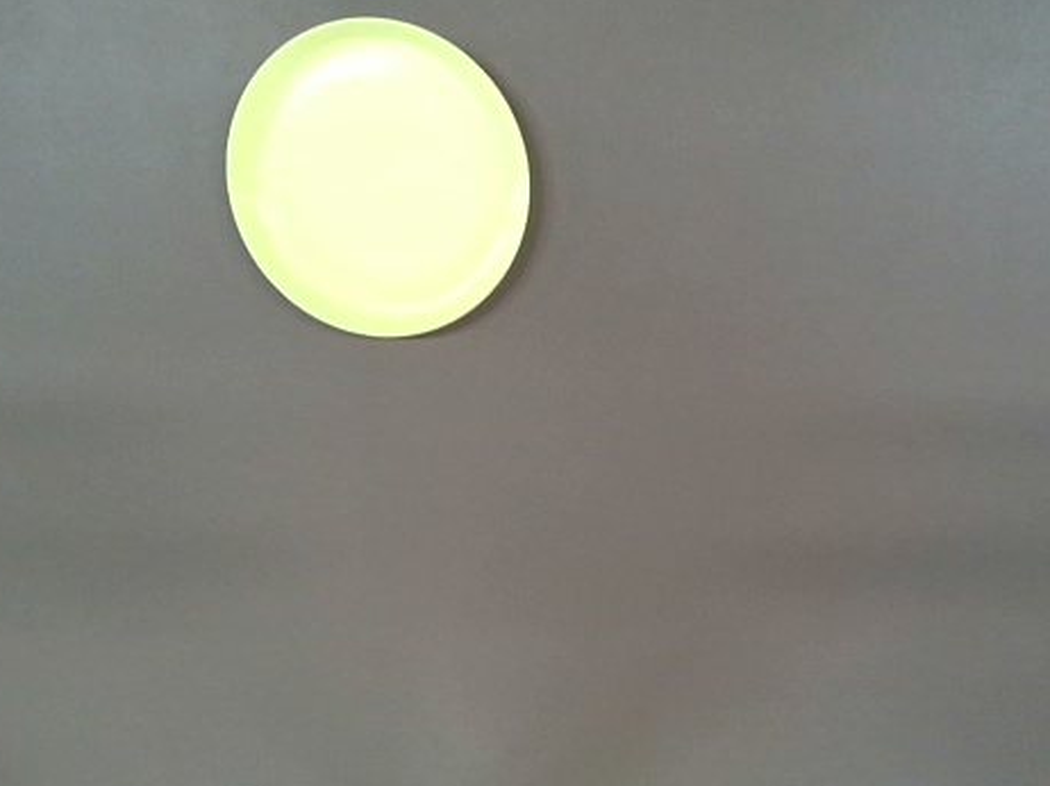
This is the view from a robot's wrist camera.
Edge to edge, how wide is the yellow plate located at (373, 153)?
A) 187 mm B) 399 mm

A) 187 mm

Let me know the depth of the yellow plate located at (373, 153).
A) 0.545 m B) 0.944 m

A) 0.545 m

